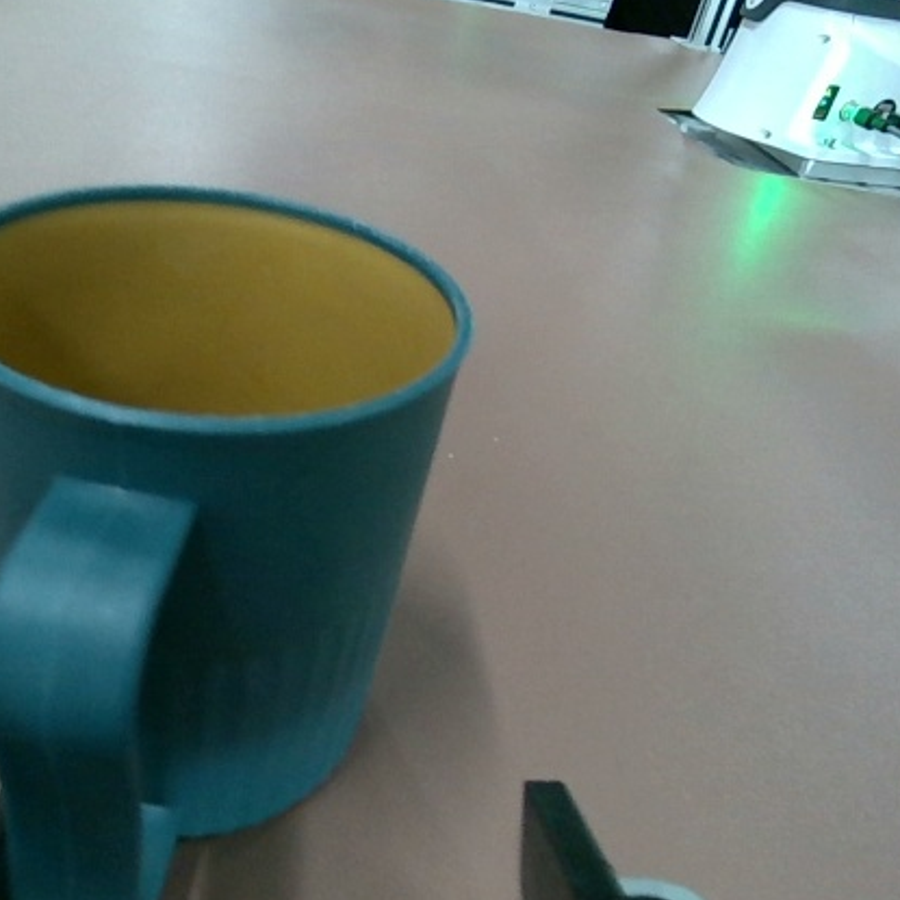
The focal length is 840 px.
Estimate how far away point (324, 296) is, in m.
0.16
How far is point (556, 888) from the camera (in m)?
0.12
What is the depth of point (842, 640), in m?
0.23
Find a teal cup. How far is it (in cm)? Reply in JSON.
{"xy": [196, 378], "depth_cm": 17.4}
